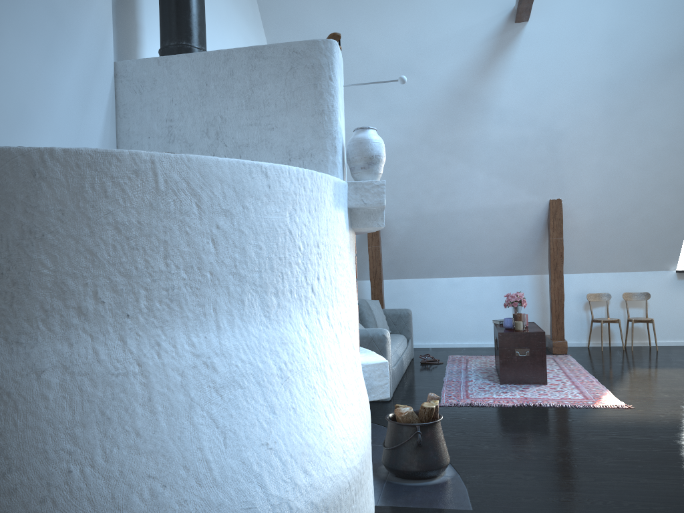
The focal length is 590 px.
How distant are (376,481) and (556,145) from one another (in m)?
4.73

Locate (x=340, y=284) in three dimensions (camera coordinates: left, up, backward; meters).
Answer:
(0.00, -0.13, -2.75)

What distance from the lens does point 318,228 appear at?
256cm

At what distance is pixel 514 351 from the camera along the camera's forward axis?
18.2ft

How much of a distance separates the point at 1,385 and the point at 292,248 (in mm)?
1109

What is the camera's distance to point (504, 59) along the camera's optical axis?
19.9 ft

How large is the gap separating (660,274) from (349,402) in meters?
6.47

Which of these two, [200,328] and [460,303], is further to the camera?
[460,303]

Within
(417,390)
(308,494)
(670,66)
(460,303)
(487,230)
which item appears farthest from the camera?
(460,303)

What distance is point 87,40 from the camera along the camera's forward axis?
2922 millimetres

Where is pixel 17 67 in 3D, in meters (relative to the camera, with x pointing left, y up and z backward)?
(1.34, 0.78, -2.45)

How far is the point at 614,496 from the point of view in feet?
9.50

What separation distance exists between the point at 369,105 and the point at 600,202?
298cm

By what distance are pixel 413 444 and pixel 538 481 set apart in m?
0.67

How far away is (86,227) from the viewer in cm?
191

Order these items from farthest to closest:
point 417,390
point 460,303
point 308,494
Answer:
point 460,303, point 417,390, point 308,494

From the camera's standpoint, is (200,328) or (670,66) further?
(670,66)

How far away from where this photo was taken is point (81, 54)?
9.40ft

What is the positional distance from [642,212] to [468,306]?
243 centimetres

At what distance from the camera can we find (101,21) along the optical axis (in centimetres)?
304

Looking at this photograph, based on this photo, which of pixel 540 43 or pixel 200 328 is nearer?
pixel 200 328

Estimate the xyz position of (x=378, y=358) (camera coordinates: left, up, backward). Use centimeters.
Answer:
(-20, -57, -330)

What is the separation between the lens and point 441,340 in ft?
26.6
